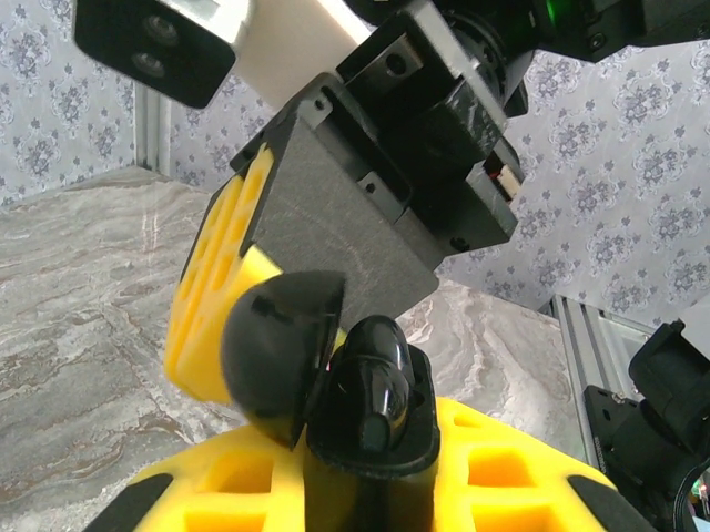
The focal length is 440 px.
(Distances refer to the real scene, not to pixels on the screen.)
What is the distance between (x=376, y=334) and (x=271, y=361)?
0.074 ft

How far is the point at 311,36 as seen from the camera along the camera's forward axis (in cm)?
12.8

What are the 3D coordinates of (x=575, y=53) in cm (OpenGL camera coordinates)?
(8.6, 8.5, -17.2)

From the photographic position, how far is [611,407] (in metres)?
0.470

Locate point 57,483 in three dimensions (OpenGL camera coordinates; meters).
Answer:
(-0.198, -0.142, -0.281)

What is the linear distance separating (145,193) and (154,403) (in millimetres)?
400

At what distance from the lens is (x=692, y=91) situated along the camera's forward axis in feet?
1.723

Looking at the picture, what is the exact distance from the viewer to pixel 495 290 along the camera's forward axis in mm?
717

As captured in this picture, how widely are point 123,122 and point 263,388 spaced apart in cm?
79.1

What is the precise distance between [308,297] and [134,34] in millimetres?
104

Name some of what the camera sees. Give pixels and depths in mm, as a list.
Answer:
- black case (377,452): 60 mm
- black earbud (372,371): 65 mm

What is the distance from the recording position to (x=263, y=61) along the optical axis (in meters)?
0.138

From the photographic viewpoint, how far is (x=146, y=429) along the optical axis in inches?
12.90

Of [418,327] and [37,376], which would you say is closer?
[37,376]

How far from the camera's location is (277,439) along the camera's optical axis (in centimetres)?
6.6

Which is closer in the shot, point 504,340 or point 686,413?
point 686,413

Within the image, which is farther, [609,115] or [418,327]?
[609,115]

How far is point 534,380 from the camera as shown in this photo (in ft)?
1.611
